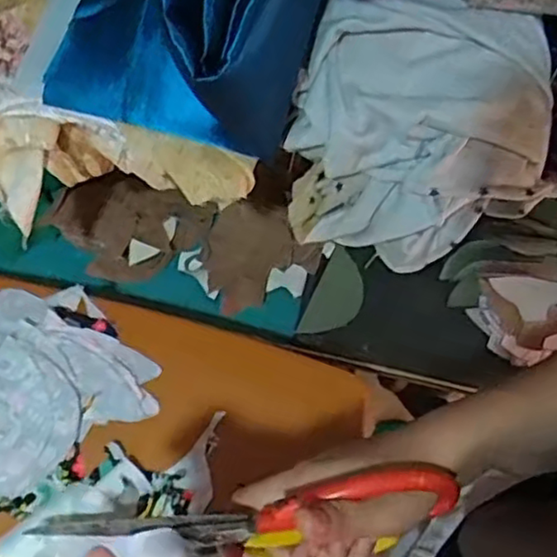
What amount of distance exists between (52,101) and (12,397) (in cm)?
25.6

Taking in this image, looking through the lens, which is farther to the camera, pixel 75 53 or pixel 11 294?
pixel 11 294

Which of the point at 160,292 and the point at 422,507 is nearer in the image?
the point at 422,507

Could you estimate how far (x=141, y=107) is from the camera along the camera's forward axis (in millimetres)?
478

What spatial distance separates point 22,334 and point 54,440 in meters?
0.10

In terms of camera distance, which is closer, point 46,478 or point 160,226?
point 46,478

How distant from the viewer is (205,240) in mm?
766

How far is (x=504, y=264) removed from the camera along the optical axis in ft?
2.30

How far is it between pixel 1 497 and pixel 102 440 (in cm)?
8.9

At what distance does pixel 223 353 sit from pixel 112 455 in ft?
0.42

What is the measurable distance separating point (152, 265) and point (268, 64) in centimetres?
32.0

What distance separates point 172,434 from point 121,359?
0.267ft

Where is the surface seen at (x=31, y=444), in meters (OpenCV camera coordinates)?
(-0.207, 0.139, 0.564)

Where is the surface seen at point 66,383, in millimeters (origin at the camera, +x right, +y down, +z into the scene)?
(-184, 90, 582)

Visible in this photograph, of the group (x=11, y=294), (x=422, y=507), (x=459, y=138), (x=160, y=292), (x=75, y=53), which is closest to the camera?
(x=422, y=507)

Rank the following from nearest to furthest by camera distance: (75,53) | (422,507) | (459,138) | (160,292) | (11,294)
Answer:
(422,507), (459,138), (75,53), (11,294), (160,292)

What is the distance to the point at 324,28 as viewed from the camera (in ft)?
1.51

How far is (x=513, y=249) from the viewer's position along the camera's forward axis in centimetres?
69.4

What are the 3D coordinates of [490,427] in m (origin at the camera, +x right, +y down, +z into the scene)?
(0.114, 0.080, 0.360)

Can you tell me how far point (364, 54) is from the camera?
0.46m

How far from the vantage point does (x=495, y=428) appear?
0.36m

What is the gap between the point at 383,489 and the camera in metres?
0.32

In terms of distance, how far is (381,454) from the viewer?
353 mm
